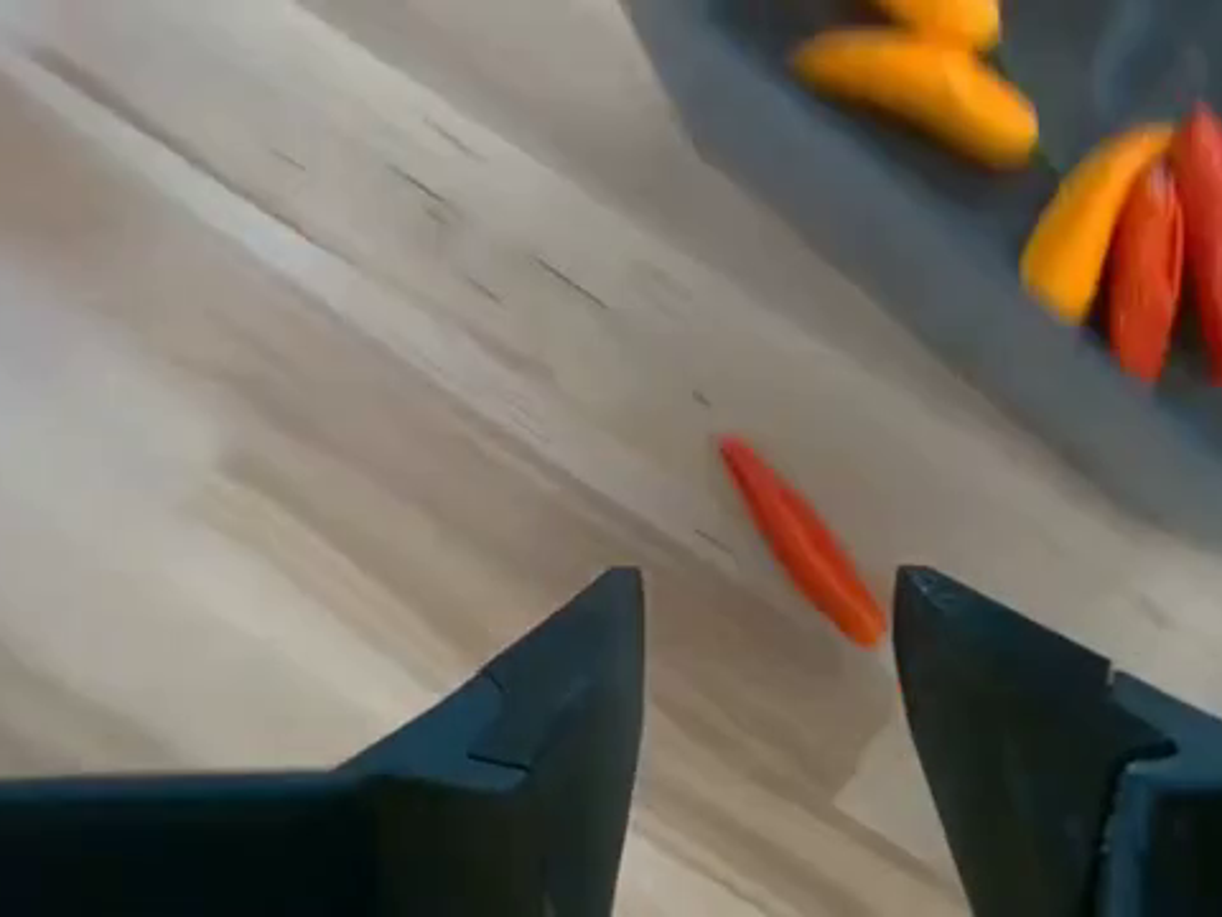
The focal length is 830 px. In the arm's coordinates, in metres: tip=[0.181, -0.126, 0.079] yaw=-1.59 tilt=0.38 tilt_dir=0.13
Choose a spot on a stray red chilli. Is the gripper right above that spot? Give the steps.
Stray red chilli: pixel (800, 541)
Spot straight below the gripper: (778, 550)
Offset right in the image ≈ 0.005 m
Offset up in the image ≈ 0.003 m
Image right, in the arm's axes = (cos(yaw), sin(yaw)) = (cos(-1.59), sin(-1.59)) = (-0.019, -1.000)
Image up, in the arm's axes = (-sin(yaw), cos(yaw)) = (1.000, -0.019)
Move = offset right · image right + offset up · image up = 0.005 · (-0.019, -1.000) + 0.003 · (1.000, -0.019) = (0.003, -0.005) m
Goal = tip + move = (0.181, -0.126) + (0.003, -0.005) = (0.184, -0.131) m
Distance to move = √(0.003² + (-0.005)²) = 0.006 m
Lined up (within 0.02 m)? 0.006 < 0.02, so yes
